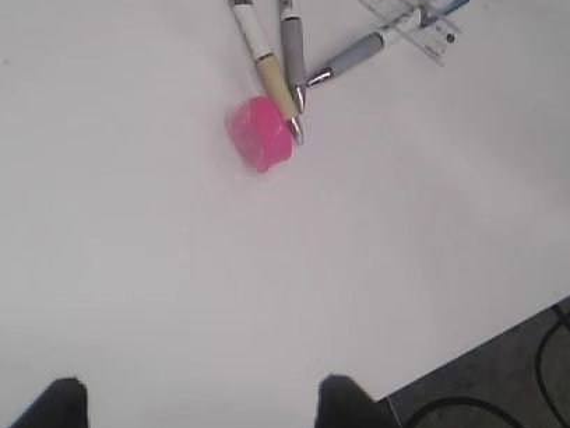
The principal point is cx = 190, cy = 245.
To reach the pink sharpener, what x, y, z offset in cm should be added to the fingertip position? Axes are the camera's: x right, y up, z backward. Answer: [3.2, 9.4, -24.3]
